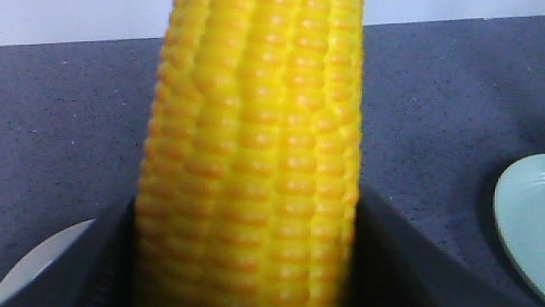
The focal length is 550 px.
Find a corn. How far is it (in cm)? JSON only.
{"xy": [246, 201], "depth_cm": 9.1}
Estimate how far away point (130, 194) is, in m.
0.51
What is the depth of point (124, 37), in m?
0.66
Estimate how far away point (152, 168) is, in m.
0.10
